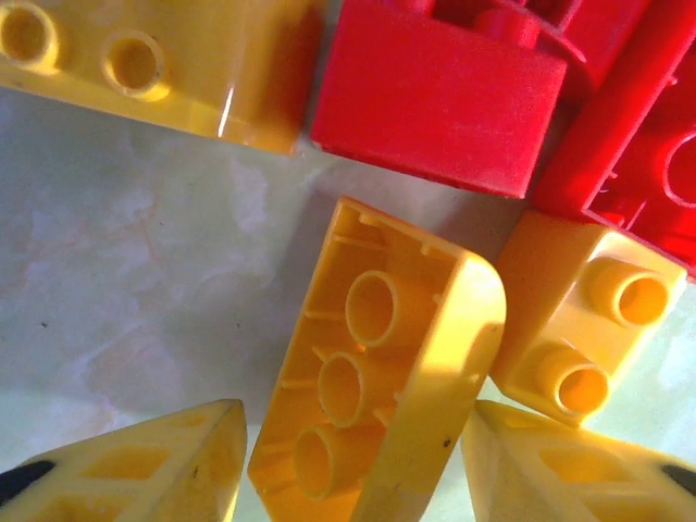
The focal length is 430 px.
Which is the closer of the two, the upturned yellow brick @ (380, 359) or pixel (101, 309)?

the upturned yellow brick @ (380, 359)

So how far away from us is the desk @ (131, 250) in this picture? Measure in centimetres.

9.2 centimetres

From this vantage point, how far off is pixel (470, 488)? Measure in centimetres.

8.7 centimetres

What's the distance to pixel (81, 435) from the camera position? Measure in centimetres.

10.1 centimetres

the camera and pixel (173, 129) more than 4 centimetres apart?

yes

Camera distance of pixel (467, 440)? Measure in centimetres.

8.9 centimetres

